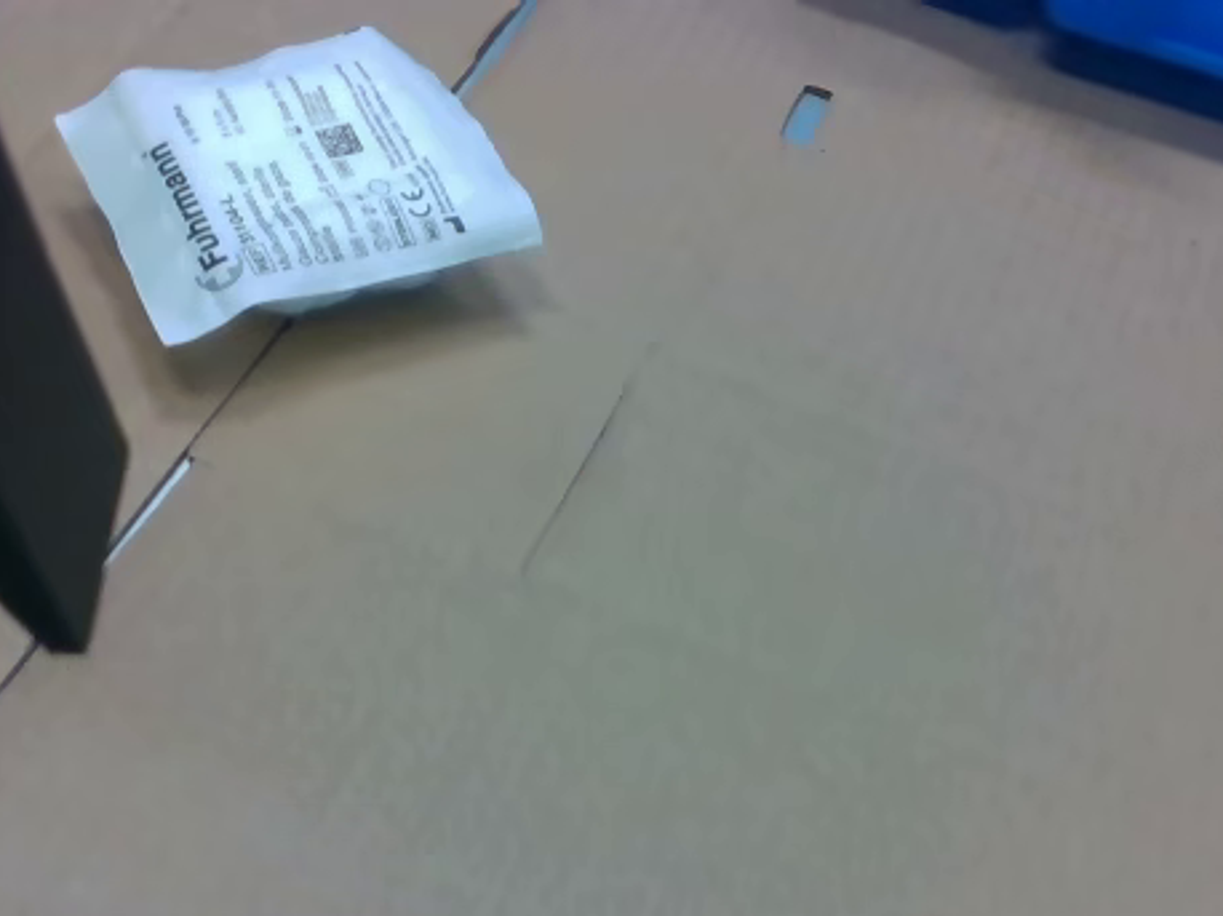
1. Width of the cotton packet please. Use mm. Number only.
83
